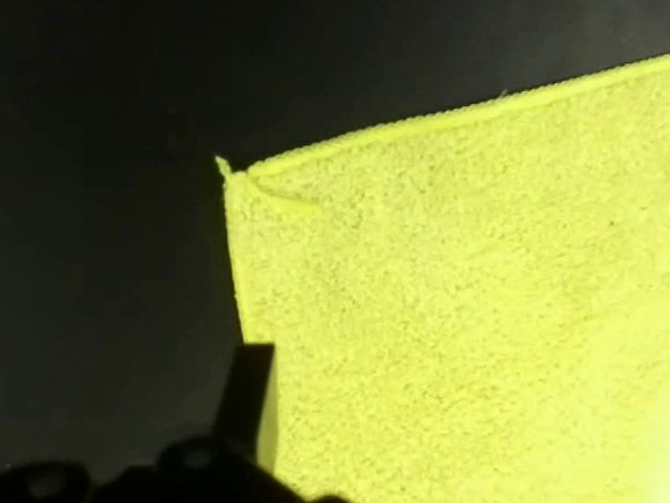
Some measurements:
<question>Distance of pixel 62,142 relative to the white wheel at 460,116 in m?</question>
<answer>I can't spot any white wheel.</answer>
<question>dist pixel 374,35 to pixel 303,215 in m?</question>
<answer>0.060 m</answer>
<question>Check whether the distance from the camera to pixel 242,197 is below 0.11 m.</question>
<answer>No</answer>
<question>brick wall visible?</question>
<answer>No</answer>
